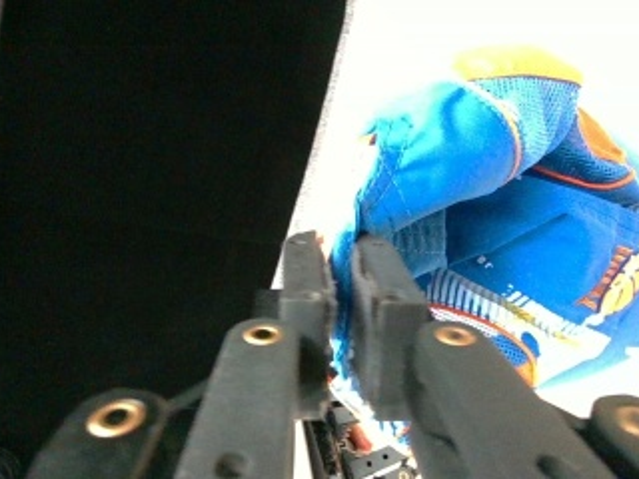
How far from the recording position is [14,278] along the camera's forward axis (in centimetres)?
97.6

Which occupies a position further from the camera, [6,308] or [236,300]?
[236,300]

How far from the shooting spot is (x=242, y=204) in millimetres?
1225

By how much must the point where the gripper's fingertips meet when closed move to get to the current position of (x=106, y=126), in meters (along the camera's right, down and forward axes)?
(-0.505, -0.273, 0.881)

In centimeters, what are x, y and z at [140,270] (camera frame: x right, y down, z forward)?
(-47.6, 8.3, 112.9)

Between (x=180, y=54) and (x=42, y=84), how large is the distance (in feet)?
1.03

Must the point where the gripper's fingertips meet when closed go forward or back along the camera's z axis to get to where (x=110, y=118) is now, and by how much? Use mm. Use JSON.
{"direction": "forward", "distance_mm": 881}

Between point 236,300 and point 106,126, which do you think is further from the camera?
point 236,300

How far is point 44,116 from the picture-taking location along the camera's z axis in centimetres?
92.4

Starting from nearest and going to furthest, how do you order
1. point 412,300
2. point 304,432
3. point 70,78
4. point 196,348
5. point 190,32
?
point 412,300, point 304,432, point 70,78, point 190,32, point 196,348

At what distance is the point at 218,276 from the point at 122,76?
1.906 ft

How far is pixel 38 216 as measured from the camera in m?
0.97

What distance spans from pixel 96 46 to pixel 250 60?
1.207ft

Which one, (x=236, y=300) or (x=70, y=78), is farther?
(x=236, y=300)

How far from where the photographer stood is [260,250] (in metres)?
1.30

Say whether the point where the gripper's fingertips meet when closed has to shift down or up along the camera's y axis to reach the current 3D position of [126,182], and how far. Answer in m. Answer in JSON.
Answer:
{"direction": "up", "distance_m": 0.148}

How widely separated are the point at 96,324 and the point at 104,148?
460 millimetres

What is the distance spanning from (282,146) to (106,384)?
82.8 cm

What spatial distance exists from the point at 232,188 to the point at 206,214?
10.2 centimetres

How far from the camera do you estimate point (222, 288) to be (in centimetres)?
127.0

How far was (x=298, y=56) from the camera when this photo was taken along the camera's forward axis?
3.887ft

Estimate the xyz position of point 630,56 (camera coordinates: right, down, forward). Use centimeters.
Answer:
(22.1, -13.0, 32.0)

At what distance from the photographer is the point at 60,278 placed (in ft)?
3.39

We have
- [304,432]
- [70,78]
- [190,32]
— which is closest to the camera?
[304,432]

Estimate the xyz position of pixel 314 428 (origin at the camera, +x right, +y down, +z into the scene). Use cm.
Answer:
(-0.3, 11.2, 25.8)

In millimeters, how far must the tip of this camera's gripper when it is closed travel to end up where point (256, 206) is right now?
1155

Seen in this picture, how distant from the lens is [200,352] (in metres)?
1.29
